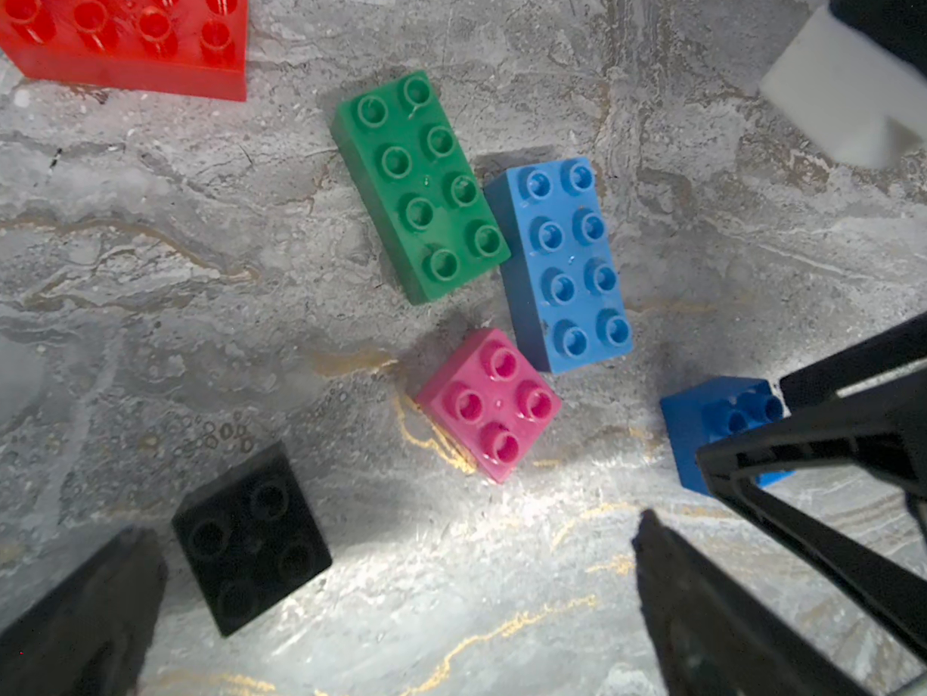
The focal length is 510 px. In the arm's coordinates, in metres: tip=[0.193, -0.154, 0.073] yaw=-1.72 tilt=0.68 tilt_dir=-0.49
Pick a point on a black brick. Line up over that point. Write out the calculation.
Black brick: at (250, 542)
Where the gripper would land: (345, 482)
Offset right in the picture ~ -0.028 m
Offset up in the picture ~ -0.008 m
Picture right, in the arm's axes = (cos(yaw), sin(yaw)) = (cos(-1.72), sin(-1.72)) = (-0.149, -0.989)
Picture up, in the arm's axes = (-sin(yaw), cos(yaw)) = (0.989, -0.149)
Move = offset right * picture right + offset up * picture up = -0.028 * (-0.149, -0.989) + (-0.008) * (0.989, -0.149) = (-0.004, 0.029) m
Goal = tip + move = (0.193, -0.154) + (-0.004, 0.029) = (0.189, -0.125) m
Length of the move = sqrt((-0.004)**2 + 0.029**2) = 0.029 m
Already lined up (within 0.02 m)? 0.029 >= 0.02, so no
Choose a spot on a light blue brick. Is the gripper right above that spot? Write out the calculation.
Light blue brick: at (564, 262)
Where the gripper would land: (345, 482)
Offset right in the picture ~ 0.068 m
Offset up in the picture ~ 0.064 m
Picture right, in the arm's axes = (cos(yaw), sin(yaw)) = (cos(-1.72), sin(-1.72)) = (-0.149, -0.989)
Picture up, in the arm's axes = (-sin(yaw), cos(yaw)) = (0.989, -0.149)
Move = offset right * picture right + offset up * picture up = 0.068 * (-0.149, -0.989) + 0.064 * (0.989, -0.149) = (0.053, -0.077) m
Goal = tip + move = (0.193, -0.154) + (0.053, -0.077) = (0.246, -0.231) m
Length of the move = sqrt(0.053**2 + (-0.077)**2) = 0.093 m
Lined up (within 0.02 m)? 0.093 >= 0.02, so no
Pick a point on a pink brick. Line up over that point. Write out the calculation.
Pink brick: at (491, 404)
Where the gripper would land: (345, 482)
Offset right in the picture ~ 0.040 m
Offset up in the picture ~ 0.022 m
Picture right, in the arm's axes = (cos(yaw), sin(yaw)) = (cos(-1.72), sin(-1.72)) = (-0.149, -0.989)
Picture up, in the arm's axes = (-sin(yaw), cos(yaw)) = (0.989, -0.149)
Move = offset right * picture right + offset up * picture up = 0.040 * (-0.149, -0.989) + 0.022 * (0.989, -0.149) = (0.016, -0.043) m
Goal = tip + move = (0.193, -0.154) + (0.016, -0.043) = (0.209, -0.197) m
Length of the move = sqrt(0.016**2 + (-0.043)**2) = 0.046 m
Already lined up (within 0.02 m)? 0.046 >= 0.02, so no
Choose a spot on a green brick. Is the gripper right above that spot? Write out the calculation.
Green brick: at (419, 188)
Where the gripper would land: (345, 482)
Offset right in the picture ~ 0.019 m
Offset up in the picture ~ 0.084 m
Picture right, in the arm's axes = (cos(yaw), sin(yaw)) = (cos(-1.72), sin(-1.72)) = (-0.149, -0.989)
Picture up, in the arm's axes = (-sin(yaw), cos(yaw)) = (0.989, -0.149)
Move = offset right * picture right + offset up * picture up = 0.019 * (-0.149, -0.989) + 0.084 * (0.989, -0.149) = (0.080, -0.031) m
Goal = tip + move = (0.193, -0.154) + (0.080, -0.031) = (0.273, -0.185) m
Length of the move = sqrt(0.080**2 + (-0.031)**2) = 0.086 m
Lined up (within 0.02 m)? 0.086 >= 0.02, so no
